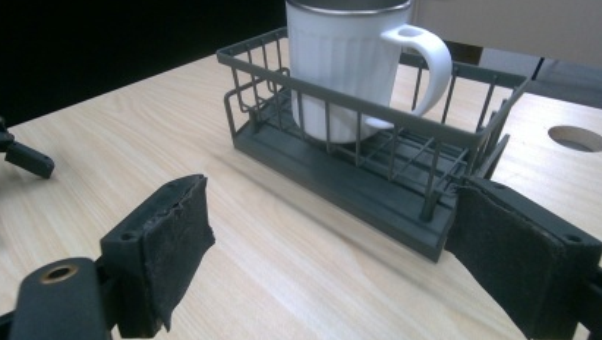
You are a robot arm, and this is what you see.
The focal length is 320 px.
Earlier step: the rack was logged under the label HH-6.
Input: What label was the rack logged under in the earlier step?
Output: HH-6
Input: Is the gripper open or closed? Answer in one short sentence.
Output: The gripper is open.
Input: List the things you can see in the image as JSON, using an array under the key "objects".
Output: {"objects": ["white mug", "dark wire rack", "wooden table", "round hole in the table", "black gripper fingers", "black object at the left edge"]}
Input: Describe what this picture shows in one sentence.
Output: A white mug stands in a dark wire rack on a light wooden table, with two black gripper fingers in the foreground.
Input: Please report the distance between the lens and the point at 106,117. Measure in millimeters.
Output: approximately 421 mm
Input: what depth is the mug at 342,59 at
Measure in millimeters.
Output: approximately 205 mm
